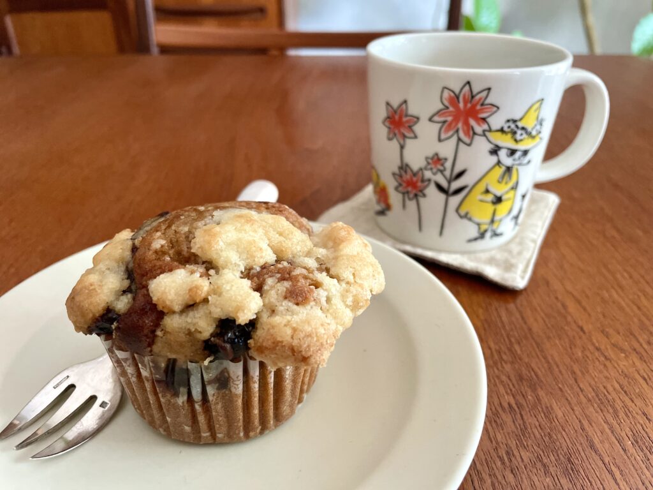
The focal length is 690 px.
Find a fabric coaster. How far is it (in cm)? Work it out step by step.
Pixel: (482, 263)
Endpoints: (317, 219), (539, 249)
Span in pixels = √((539 − 317)² + (249 − 219)²) = 224 px
Real span ≈ 9.2 cm
Depth = focal length × real span ÷ span in pixels = 690 × 9.2 ÷ 224 = 28.3 cm
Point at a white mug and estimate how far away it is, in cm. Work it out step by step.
Pixel: (469, 134)
Endpoints: (375, 212), (567, 51)
Span in pixels = √((567 − 375)² + (212 − 51)²) = 251 px
Real span ≈ 9.7 cm
Depth = focal length × real span ÷ span in pixels = 690 × 9.7 ÷ 251 = 26.7 cm
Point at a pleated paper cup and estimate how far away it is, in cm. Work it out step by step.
Pixel: (210, 395)
Endpoints: (124, 386), (300, 402)
Span in pixels = √((300 − 124)² + (402 − 386)²) = 177 px
Real span ≈ 5.3 cm
Depth = focal length × real span ÷ span in pixels = 690 × 5.3 ÷ 177 = 20.7 cm
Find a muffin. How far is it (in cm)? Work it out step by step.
Pixel: (222, 314)
Endpoints: (76, 329), (382, 272)
Span in pixels = √((382 − 76)² + (329 − 272)²) = 311 px
Real span ≈ 9.1 cm
Depth = focal length × real span ÷ span in pixels = 690 × 9.1 ÷ 311 = 20.2 cm
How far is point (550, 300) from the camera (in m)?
0.258
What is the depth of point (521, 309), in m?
0.254
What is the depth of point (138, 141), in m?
0.380
